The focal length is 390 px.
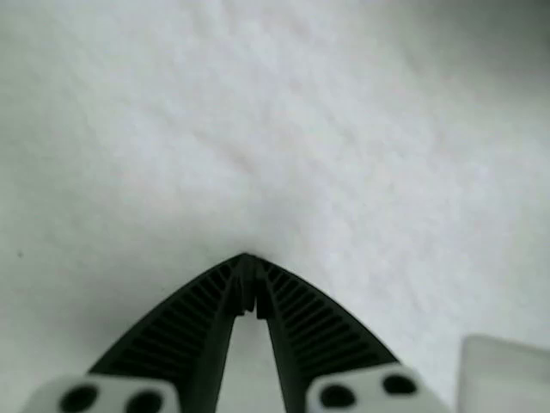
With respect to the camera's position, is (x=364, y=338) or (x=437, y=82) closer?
(x=364, y=338)

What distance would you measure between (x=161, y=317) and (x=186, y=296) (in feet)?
0.035

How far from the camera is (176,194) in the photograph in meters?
0.138

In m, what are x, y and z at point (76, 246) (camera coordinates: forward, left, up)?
(0.136, 0.069, -0.014)

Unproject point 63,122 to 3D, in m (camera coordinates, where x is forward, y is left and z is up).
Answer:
(0.128, 0.070, 0.028)

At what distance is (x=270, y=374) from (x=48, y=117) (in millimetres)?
124

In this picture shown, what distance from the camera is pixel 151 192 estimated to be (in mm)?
137

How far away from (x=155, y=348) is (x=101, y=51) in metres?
0.096

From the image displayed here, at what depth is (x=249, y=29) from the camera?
0.421ft

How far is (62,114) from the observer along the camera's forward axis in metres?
0.128

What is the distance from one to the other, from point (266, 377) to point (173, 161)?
0.306ft

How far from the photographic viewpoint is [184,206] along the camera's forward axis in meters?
0.139

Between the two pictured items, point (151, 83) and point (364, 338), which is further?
point (151, 83)

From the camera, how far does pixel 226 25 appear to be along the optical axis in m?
0.127

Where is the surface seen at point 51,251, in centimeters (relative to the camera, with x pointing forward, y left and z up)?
(13.5, 7.7, -1.6)

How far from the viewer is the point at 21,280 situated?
5.34 inches

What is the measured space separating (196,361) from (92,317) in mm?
78

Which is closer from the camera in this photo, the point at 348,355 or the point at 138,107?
the point at 348,355

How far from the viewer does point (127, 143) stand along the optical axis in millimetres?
133

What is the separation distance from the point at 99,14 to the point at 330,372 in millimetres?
124

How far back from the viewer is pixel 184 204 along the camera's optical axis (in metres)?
0.139
